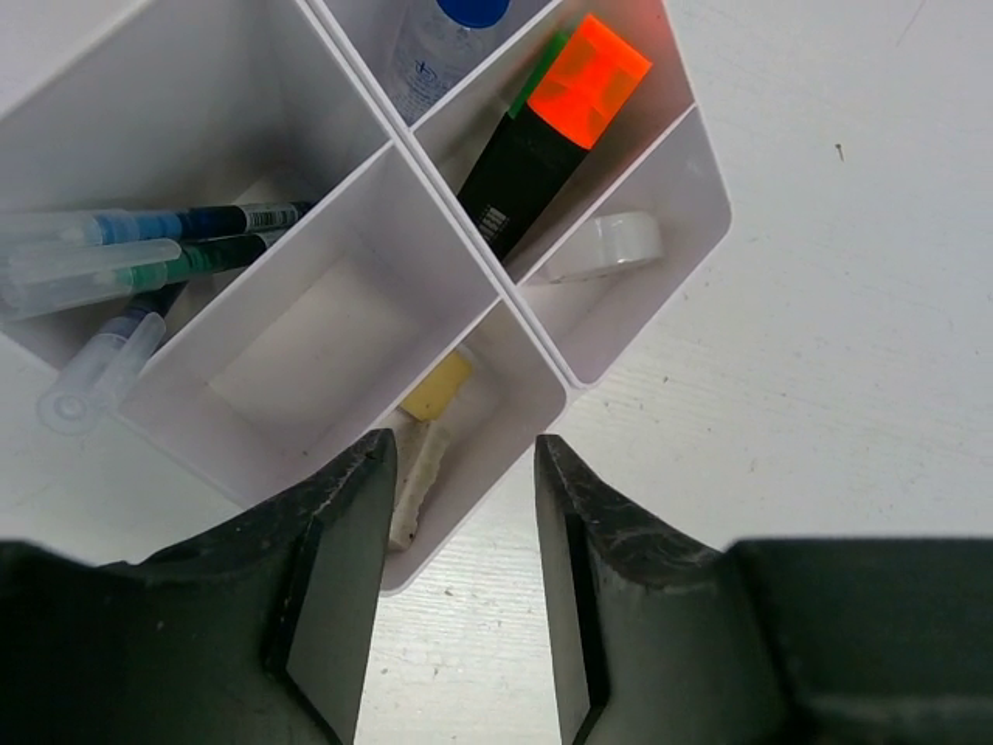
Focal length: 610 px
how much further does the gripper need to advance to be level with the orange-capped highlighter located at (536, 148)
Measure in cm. Around 10.8 centimetres forward.
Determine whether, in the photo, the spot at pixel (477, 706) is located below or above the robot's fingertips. In the photo, the spot at pixel (477, 706) is below the robot's fingertips.
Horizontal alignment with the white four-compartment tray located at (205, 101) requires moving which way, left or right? It's left for the white four-compartment tray located at (205, 101).
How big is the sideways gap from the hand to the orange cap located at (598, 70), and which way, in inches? Looks like 1.6 inches right.
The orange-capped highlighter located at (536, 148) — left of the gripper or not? no
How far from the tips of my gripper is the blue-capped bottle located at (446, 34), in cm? That's about 12.3 centimetres.
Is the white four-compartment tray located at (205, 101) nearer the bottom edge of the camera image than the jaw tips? No.
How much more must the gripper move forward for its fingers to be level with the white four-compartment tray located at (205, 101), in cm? About 7.7 centimetres, forward only.
